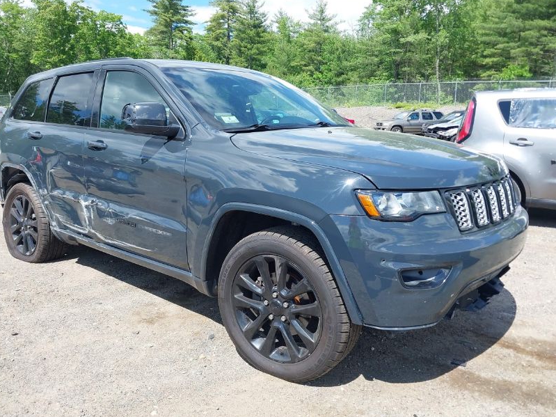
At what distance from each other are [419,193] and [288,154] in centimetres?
76

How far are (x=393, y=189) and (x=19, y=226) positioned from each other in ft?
13.5

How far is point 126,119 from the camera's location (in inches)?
130

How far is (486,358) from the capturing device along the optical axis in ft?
10.4

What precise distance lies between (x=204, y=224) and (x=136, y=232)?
75 cm

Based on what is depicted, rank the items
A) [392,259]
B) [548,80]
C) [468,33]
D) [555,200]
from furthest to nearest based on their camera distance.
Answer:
[468,33] → [548,80] → [555,200] → [392,259]

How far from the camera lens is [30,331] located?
11.6 ft

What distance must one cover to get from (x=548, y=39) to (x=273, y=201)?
153 feet

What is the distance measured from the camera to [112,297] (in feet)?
13.6

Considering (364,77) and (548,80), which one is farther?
(364,77)

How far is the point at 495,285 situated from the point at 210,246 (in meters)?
1.81

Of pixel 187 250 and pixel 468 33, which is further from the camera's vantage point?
pixel 468 33

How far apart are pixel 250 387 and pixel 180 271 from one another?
3.06 feet

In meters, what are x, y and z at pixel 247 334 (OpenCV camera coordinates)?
(-0.19, 0.77, 2.98)

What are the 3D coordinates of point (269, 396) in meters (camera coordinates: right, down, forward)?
(-0.05, 1.06, 2.75)

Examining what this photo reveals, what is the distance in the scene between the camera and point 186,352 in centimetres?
325

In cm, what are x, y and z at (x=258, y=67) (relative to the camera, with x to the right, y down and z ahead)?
(-236, -1702, 5936)

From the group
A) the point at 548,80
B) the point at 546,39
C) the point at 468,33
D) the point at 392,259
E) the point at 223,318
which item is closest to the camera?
the point at 392,259

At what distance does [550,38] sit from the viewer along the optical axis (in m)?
41.0

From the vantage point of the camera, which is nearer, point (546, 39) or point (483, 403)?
point (483, 403)

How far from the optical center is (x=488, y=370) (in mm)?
3021

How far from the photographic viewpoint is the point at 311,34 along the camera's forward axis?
2180 inches

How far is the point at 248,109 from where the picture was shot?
356cm
